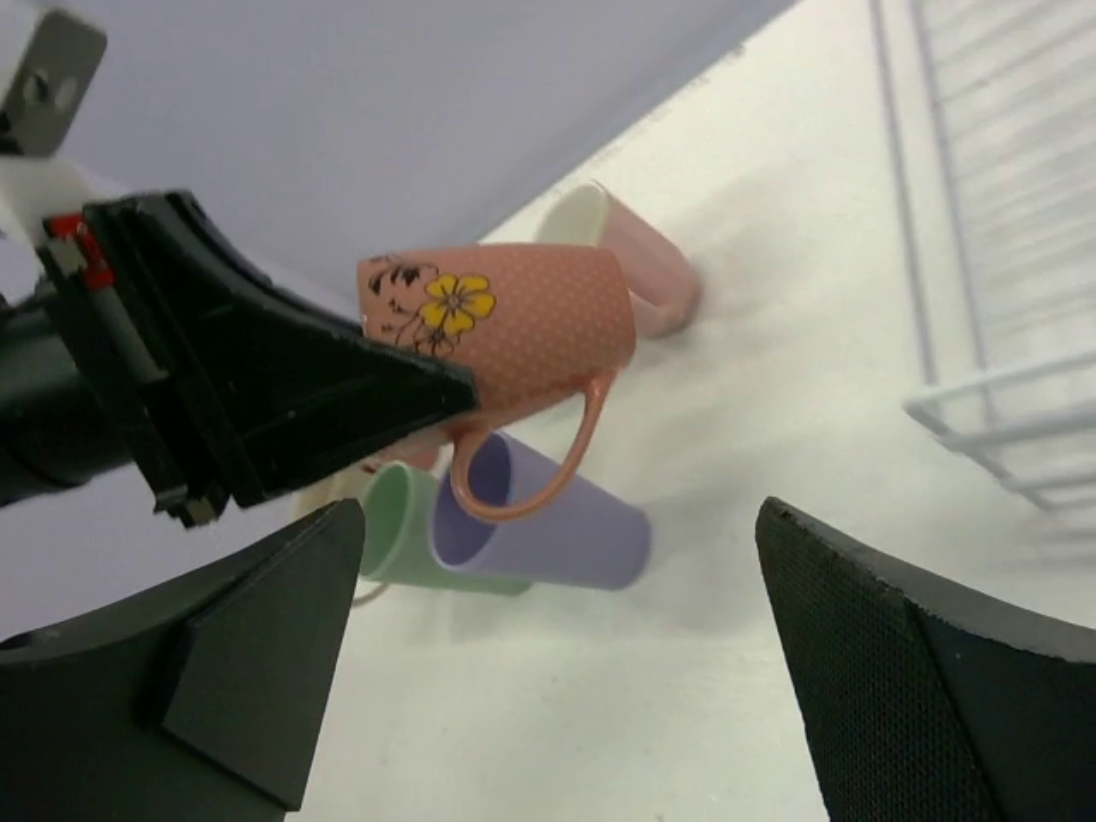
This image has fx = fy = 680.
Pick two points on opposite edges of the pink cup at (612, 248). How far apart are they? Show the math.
Actual size ≈ 12.7 cm
Edge pixels: (560, 201), (690, 320)
Size in the image = √((690 − 560)² + (320 − 201)²) = 176 px
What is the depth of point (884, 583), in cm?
9.4
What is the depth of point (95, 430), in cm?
20.0
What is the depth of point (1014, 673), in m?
0.063
